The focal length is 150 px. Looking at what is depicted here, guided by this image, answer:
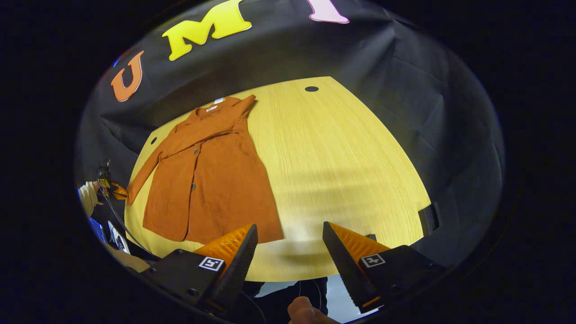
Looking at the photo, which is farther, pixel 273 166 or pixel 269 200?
pixel 273 166

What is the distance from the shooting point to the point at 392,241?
18.4 cm

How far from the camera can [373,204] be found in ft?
0.78

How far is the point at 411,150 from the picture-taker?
22.05 inches

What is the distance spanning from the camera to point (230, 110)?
0.46 m

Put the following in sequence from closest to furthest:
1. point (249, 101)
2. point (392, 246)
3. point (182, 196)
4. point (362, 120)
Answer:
point (392, 246)
point (182, 196)
point (362, 120)
point (249, 101)

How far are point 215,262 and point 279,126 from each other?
388mm

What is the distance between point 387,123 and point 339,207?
71.5 cm

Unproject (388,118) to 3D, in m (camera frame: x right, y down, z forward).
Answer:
(0.557, -0.300, 0.633)

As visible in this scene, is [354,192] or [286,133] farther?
[286,133]

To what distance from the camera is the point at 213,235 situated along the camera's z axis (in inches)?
8.64

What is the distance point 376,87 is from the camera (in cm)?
58.1

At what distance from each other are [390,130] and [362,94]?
0.28m

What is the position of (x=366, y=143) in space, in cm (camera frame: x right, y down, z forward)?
(19.1, -6.1, 31.9)

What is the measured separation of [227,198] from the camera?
274mm

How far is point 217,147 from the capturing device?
1.187 feet

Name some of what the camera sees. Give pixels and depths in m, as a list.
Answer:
- yellow wooden table [342,157]: 0.308 m
- orange ribbed button-front garment [211,180]: 0.300 m

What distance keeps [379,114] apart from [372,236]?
0.79 metres
